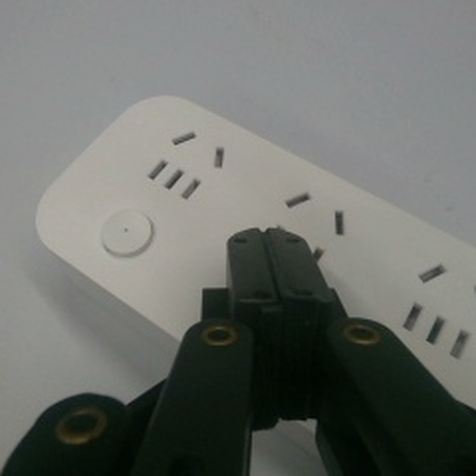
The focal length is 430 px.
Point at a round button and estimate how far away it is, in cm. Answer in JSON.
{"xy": [127, 235], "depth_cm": 12.2}
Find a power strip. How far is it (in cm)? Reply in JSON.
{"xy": [213, 199], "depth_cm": 12.8}
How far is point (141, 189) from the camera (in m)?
0.130
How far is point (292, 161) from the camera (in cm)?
13.3
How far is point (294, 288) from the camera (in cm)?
7.6
